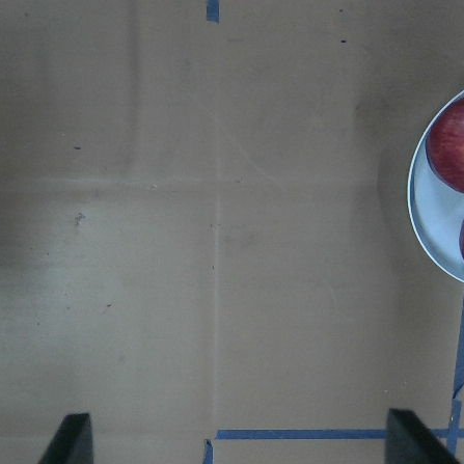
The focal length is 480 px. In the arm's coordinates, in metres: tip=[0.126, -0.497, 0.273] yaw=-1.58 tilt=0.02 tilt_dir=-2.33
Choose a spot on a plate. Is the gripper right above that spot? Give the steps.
Plate: at (439, 208)
Going straight down, the gripper lands at: (211, 279)
Gap right in the image ≈ 0.196 m
Gap up in the image ≈ 0.059 m
Image right, in the arm's axes = (cos(yaw), sin(yaw)) = (cos(-1.58), sin(-1.58)) = (-0.009, -1.000)
Image up, in the arm's axes = (-sin(yaw), cos(yaw)) = (1.000, -0.009)
Move = gap right × image right + gap up × image up = 0.196 × (-0.009, -1.000) + 0.059 × (1.000, -0.009) = (0.057, -0.197) m
Target = tip + move = (0.126, -0.497) + (0.057, -0.197) = (0.183, -0.694) m
Distance to move = √(0.057² + (-0.197)²) = 0.205 m
Lined up (within 0.02 m)? 0.205 ≥ 0.02, so no
